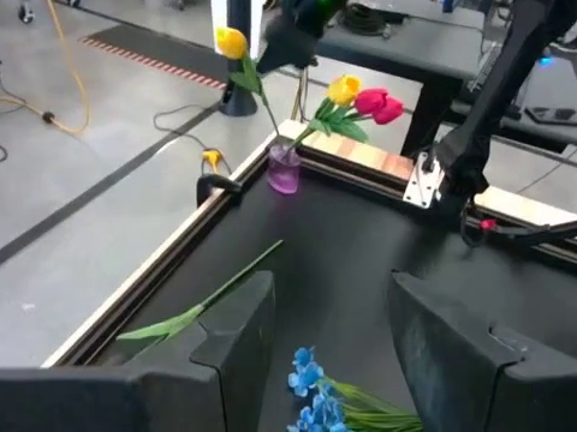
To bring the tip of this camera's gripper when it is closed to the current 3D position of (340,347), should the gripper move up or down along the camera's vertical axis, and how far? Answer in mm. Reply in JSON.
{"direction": "down", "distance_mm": 158}

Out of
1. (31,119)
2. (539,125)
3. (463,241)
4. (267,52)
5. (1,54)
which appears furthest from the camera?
(1,54)

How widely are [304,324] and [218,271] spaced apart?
6.11 inches

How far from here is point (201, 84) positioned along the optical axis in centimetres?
283.4

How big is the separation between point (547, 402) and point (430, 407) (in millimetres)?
36

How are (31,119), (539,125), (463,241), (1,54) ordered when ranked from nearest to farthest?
(463,241), (539,125), (31,119), (1,54)

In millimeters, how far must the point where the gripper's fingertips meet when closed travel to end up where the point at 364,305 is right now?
489

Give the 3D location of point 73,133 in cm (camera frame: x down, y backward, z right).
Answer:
(-47.4, -226.5, -123.6)

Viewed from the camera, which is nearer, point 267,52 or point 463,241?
point 267,52

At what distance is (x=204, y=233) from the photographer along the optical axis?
25.57 inches

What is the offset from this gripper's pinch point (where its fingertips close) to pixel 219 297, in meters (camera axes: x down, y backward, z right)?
(0.097, -0.452, -0.112)

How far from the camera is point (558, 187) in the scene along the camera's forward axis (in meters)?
2.300

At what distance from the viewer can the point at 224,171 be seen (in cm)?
213.6

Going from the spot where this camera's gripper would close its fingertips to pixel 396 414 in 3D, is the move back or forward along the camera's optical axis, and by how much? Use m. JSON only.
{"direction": "forward", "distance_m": 0.335}

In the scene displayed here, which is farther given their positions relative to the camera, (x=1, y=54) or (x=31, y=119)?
(x=1, y=54)

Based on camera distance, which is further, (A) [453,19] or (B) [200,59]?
(B) [200,59]

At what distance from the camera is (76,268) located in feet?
5.192

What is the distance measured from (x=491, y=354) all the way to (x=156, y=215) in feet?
6.235

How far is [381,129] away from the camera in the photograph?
2590 mm

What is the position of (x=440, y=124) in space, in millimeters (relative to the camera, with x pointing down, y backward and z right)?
(-239, -1006, 397)

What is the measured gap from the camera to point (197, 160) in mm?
2183

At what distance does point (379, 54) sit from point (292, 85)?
6.890 ft

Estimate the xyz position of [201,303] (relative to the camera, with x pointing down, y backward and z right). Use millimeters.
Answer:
(124, -553, -123)

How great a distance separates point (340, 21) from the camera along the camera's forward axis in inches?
41.66

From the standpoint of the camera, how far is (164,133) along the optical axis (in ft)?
7.683

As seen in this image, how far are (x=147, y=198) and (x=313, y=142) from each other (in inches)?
51.39
